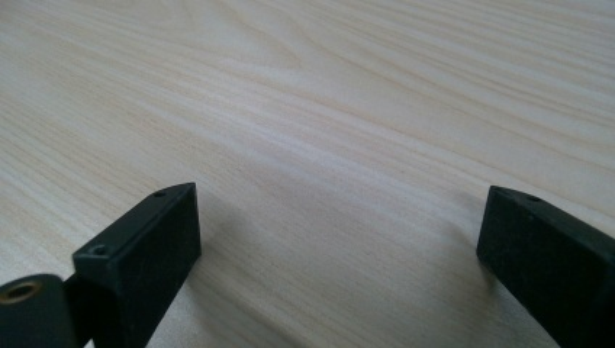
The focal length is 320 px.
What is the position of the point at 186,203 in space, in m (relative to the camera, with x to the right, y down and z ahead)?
(-0.029, 0.007, 0.077)

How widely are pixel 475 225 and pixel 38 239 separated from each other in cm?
14.3

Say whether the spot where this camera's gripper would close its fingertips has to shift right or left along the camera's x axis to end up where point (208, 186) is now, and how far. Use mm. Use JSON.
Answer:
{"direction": "left", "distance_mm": 43}

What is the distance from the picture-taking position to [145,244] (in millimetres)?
61

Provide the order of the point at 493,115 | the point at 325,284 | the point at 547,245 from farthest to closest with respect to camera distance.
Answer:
the point at 493,115, the point at 325,284, the point at 547,245

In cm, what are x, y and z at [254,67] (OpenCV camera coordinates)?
(-2.3, -4.6, 13.7)

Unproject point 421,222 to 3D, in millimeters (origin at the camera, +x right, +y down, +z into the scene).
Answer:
(38, 16, 105)

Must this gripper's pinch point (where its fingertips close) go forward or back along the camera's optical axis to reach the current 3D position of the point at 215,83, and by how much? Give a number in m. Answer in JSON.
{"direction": "forward", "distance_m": 0.020}

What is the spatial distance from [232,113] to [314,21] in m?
0.065

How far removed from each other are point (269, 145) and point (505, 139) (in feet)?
0.297

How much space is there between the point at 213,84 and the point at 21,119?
7.6cm

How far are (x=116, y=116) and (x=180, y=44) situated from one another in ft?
0.147

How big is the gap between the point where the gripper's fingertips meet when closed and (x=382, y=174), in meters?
0.019

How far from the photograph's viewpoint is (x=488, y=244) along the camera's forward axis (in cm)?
8.4

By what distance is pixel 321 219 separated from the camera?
105mm

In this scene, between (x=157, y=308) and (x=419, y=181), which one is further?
(x=419, y=181)

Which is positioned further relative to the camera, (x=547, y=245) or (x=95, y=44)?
(x=95, y=44)

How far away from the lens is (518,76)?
0.445 feet

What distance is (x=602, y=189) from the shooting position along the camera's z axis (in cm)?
11.1

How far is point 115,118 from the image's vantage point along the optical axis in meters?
0.124

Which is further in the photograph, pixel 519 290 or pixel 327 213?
pixel 327 213

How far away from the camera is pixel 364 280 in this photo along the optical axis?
9.6cm

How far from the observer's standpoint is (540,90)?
0.132m

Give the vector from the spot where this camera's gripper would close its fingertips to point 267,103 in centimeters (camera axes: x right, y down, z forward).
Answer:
(-2.5, -3.5, 1.5)

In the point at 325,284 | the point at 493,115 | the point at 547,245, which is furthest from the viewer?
the point at 493,115

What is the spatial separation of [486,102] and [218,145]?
0.109 meters

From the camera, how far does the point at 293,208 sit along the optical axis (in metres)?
0.107
